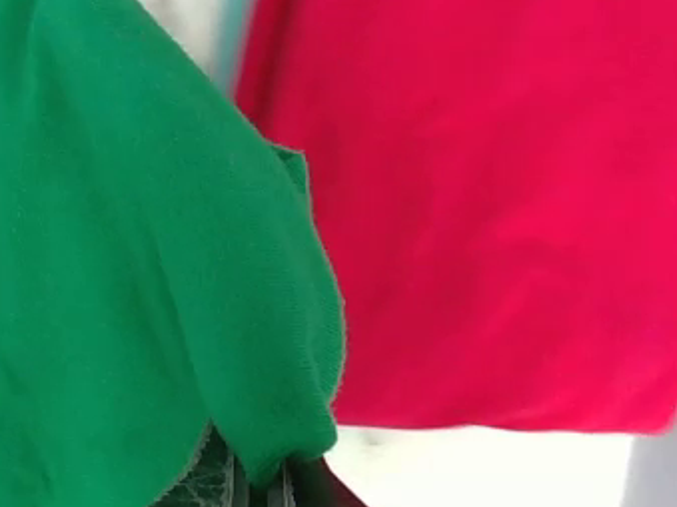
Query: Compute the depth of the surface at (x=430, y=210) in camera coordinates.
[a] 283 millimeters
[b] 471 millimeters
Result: a
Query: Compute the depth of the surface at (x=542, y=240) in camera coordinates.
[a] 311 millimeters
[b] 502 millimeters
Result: a
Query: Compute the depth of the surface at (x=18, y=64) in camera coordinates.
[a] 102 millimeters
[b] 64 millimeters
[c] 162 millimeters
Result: c
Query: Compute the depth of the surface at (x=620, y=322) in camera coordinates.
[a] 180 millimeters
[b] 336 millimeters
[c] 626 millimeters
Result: b
